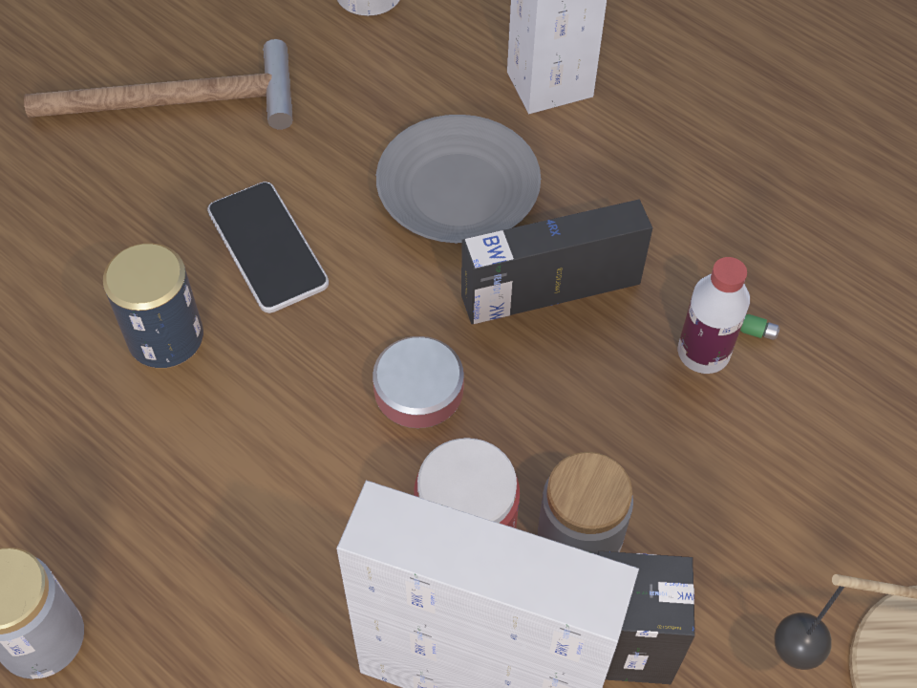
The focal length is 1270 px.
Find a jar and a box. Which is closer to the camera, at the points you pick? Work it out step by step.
Jar: pixel (586, 504), depth ~ 104.6 cm
Box: pixel (554, 261), depth ~ 119.9 cm
Depths: 104.6 < 119.9
Answer: jar
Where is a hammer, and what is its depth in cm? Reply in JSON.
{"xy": [181, 92], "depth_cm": 138.4}
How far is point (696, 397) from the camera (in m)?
1.210
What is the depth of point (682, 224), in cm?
132.0
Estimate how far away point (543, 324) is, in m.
1.253
